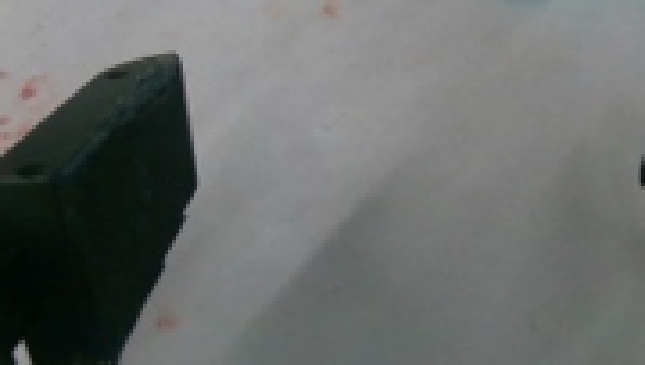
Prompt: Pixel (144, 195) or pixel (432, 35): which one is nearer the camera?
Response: pixel (144, 195)

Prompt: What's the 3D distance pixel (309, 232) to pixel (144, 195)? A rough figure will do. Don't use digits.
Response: four centimetres

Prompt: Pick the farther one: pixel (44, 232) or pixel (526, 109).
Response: pixel (526, 109)

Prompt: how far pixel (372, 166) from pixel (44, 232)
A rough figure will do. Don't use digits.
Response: seven centimetres

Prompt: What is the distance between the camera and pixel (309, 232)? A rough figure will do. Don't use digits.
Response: twelve centimetres

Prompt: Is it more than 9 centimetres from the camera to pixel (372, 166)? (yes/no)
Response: yes

